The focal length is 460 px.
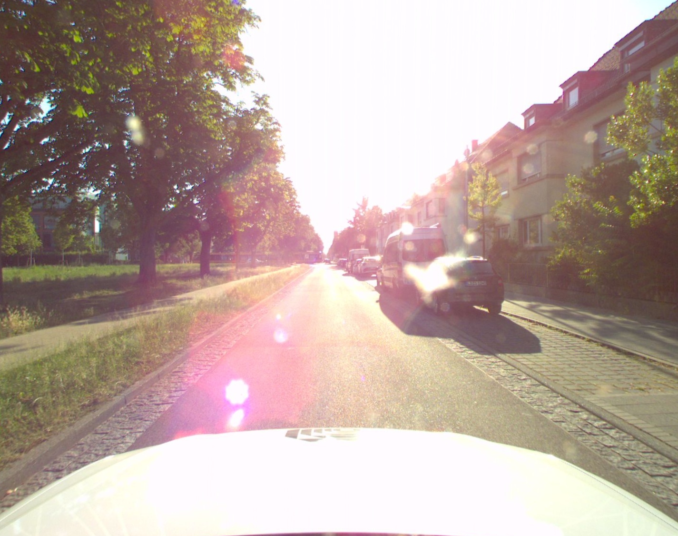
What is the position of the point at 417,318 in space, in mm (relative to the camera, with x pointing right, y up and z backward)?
(1881, -1222, -11544)

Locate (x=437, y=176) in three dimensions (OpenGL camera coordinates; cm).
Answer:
(939, 876, -4486)

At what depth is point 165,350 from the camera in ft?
23.5

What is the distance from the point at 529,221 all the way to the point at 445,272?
1252cm

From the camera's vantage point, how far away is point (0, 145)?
421 inches

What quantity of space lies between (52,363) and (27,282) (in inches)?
638

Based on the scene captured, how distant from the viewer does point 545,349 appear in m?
7.60

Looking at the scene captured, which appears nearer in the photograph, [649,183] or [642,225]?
[649,183]

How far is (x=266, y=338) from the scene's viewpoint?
862 centimetres

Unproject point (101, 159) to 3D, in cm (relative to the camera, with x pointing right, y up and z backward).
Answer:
(-989, 441, -1847)

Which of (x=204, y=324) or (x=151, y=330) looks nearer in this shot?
(x=151, y=330)

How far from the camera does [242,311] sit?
41.4 feet

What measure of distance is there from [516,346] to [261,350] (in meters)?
4.22

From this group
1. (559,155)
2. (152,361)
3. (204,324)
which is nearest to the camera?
(152,361)

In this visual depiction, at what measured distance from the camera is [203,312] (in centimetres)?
1142

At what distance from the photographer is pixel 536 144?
20.8 m

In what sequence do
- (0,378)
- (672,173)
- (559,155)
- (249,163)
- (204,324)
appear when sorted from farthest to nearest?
(249,163)
(559,155)
(204,324)
(672,173)
(0,378)

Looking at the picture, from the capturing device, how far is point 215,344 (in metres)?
8.22

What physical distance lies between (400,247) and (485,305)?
5215mm

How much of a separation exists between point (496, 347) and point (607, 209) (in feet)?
19.2

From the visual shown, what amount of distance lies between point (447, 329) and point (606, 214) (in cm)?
519

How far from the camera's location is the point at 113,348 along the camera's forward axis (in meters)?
7.14

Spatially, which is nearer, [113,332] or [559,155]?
[113,332]
